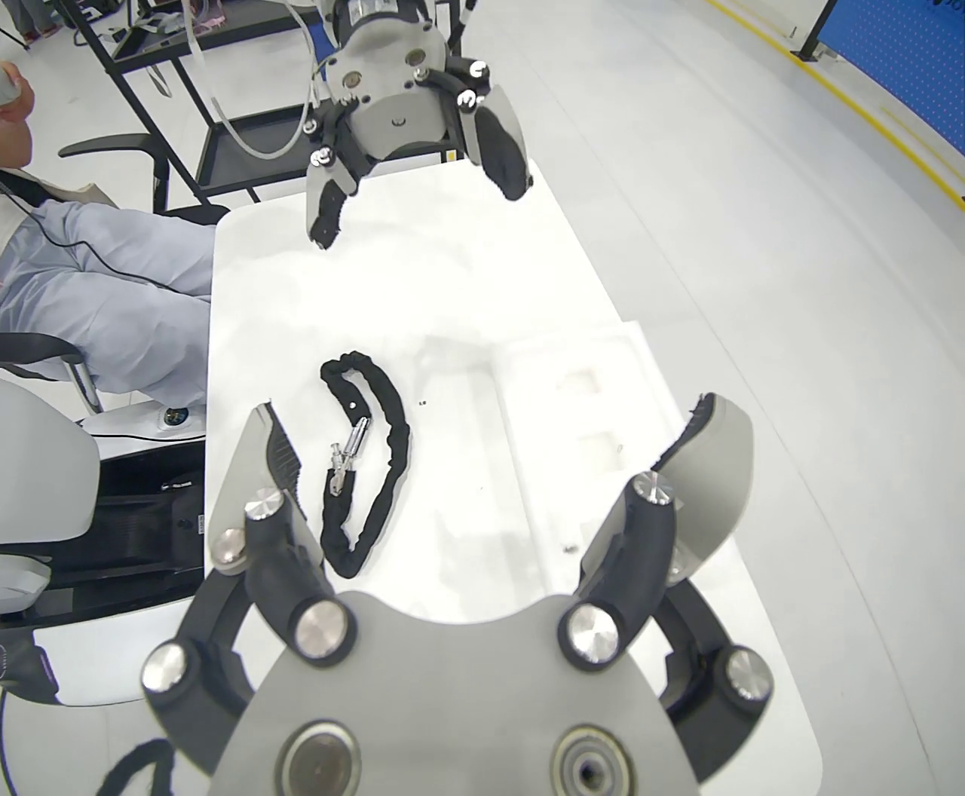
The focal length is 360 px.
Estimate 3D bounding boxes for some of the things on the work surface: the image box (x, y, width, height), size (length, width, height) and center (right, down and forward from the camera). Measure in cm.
1. black chain lock: [320, 351, 90, 227]; [26.5, 10.7, 2.2]; [-14.0, 6.7, 44.1] cm

